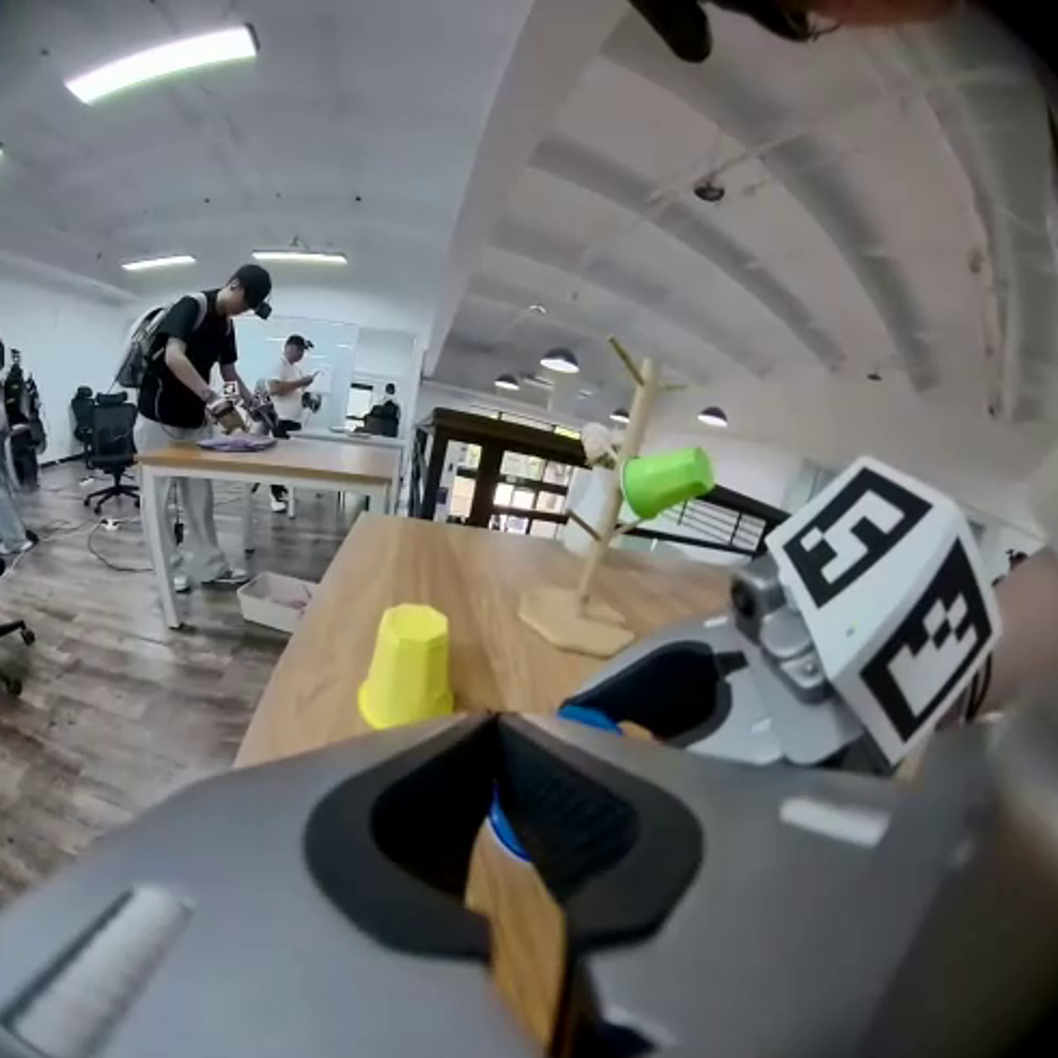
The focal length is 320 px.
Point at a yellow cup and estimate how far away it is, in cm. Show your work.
Position in the image: (404, 688)
Endpoints: (370, 667), (446, 661)
Span in the image = sqrt((446 - 370)**2 + (667 - 661)**2) = 76 px
Real span ~ 5.5 cm
Depth = focal length * real span / span in the image = 320 * 5.5 / 76 = 23.2 cm
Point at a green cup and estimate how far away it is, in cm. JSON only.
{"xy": [662, 481], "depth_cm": 30.2}
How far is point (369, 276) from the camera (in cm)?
384.0
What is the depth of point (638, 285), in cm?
357.9
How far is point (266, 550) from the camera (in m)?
2.033
